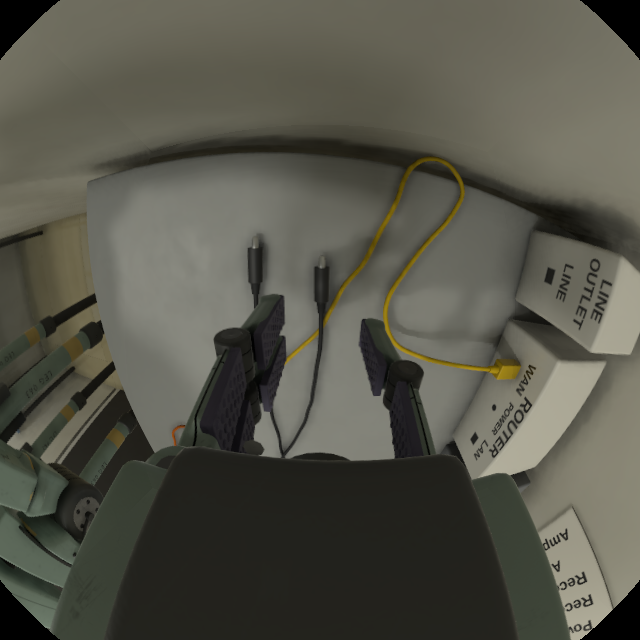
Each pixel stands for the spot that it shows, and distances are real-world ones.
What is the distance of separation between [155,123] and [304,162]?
0.113m

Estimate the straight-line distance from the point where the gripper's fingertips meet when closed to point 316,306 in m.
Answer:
0.081

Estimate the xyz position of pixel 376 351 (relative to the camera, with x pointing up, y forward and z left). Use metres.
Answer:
(-0.014, 0.111, -0.026)

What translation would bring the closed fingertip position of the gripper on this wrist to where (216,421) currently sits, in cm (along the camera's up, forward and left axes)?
(-1.2, -7.7, 2.7)

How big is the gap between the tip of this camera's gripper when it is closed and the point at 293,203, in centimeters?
11.3

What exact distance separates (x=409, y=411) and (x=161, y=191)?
0.238 m

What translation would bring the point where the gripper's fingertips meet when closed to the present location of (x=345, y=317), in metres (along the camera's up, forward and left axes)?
(0.016, 0.080, -0.021)

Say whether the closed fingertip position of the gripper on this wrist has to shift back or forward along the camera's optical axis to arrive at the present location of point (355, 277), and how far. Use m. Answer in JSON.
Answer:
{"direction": "forward", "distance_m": 0.065}

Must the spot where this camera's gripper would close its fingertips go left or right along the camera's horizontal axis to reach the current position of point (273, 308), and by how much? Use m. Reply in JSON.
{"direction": "left", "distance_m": 0.024}

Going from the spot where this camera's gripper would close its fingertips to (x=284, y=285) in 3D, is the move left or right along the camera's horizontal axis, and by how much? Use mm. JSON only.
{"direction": "left", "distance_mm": 30}

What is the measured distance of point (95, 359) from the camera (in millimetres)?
1233

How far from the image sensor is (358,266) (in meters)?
0.191

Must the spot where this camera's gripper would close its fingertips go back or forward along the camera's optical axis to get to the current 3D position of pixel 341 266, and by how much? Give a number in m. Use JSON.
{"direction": "forward", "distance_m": 0.062}

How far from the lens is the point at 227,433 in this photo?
0.064 m

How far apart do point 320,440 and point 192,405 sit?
0.163m

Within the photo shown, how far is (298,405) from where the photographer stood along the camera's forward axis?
256 mm

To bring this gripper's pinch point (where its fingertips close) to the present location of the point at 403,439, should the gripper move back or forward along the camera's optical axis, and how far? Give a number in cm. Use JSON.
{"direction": "back", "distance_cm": 6.3}

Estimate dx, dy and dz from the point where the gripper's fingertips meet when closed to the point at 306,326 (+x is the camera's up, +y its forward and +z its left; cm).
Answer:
(0.8, 8.4, 1.3)

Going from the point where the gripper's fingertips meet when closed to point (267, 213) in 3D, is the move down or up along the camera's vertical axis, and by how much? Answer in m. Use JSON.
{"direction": "up", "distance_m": 0.096}

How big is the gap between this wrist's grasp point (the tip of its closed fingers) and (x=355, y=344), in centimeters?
9.6
